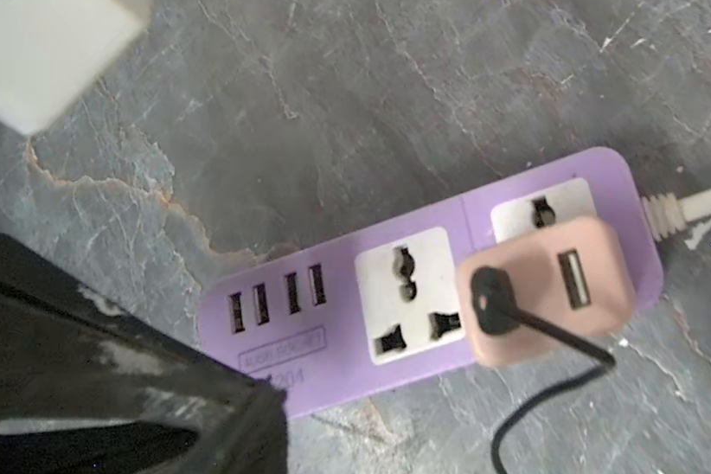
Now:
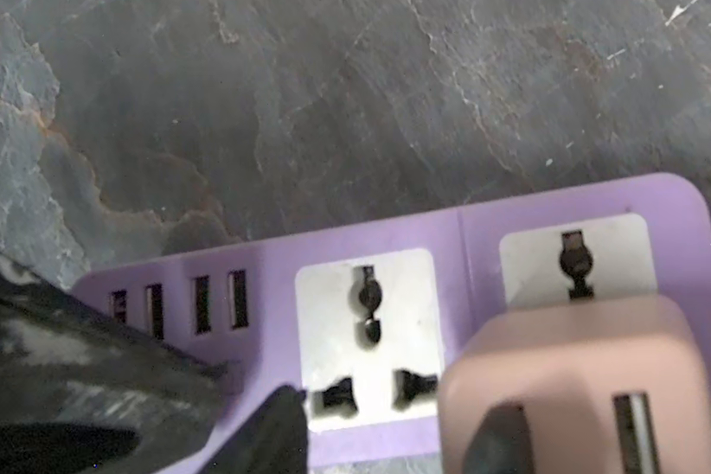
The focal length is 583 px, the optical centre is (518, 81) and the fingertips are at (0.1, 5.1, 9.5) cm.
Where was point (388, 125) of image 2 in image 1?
[411, 157]
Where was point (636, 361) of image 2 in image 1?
[568, 233]
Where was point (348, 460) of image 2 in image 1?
[406, 383]
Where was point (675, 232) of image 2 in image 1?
[607, 184]
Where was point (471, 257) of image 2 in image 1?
[473, 226]
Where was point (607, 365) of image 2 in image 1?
[551, 239]
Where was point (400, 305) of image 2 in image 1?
[427, 268]
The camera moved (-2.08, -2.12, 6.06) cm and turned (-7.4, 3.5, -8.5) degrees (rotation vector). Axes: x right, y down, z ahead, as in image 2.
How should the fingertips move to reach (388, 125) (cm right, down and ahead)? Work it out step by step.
Match in image 1: (411, 157)
Lens distortion: small, but non-square pixels can throw off triangulation
Depth ≈ 17.1 cm
Right of the camera = (x - centre x) * depth / focal length = (388 - 518) * 17.1 / 583 = -3.8 cm
Down from the camera = (y - centre y) * depth / focal length = (125 - 81) * 17.1 / 583 = 1.3 cm
From the fingertips = (right, down, depth) - fingertips = (-3.8, 1.3, 17.1) - (0.1, 5.1, 9.5) = (-3.9, -3.8, 7.6) cm
Would closing now pinch that exact spot? no
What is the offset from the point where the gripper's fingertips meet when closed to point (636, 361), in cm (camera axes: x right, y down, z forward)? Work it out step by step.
Match in image 1: (568, 233)
Lens distortion: small
Corrected for the turn = (568, 233) rotated by (7.4, -3.5, 8.5) degrees = (515, 158)
Disparity in y = 158 - 361 = -203 px
Pixels from centre = 158 - 81 = 77 px
Depth = (focal length * move down - pixels from centre * move ahead) / disparity = (583 * (-2.12) - 77 * 6.06) / (-203) = (-1235.96 - 466.62) / (-203) = -1702.58 / (-203) = 8.4 cm
Right of the camera ≈ 1.7 cm
Down from the camera ≈ 3.8 cm
From the fingertips = (right, down, depth) - fingertips = (1.7, 3.8, 8.4) - (0.1, 5.1, 9.5) = (1.6, -1.3, -1.1) cm
Would closing now pinch that exact spot? maybe
